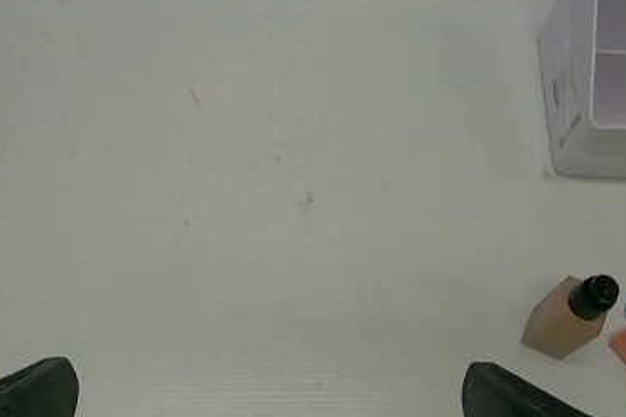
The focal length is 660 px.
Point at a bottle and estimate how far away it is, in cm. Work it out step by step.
Location: (567, 316)
Endpoints: (544, 299), (601, 327)
Span in the image = sqrt((601 - 544)^2 + (327 - 299)^2) = 64 px
Actual span ≈ 4.0 cm
Distance = focal length * actual span / span in the image = 660 * 4.0 / 64 = 41.2 cm
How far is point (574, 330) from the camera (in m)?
0.417
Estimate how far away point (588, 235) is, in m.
0.502
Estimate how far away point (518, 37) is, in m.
0.565
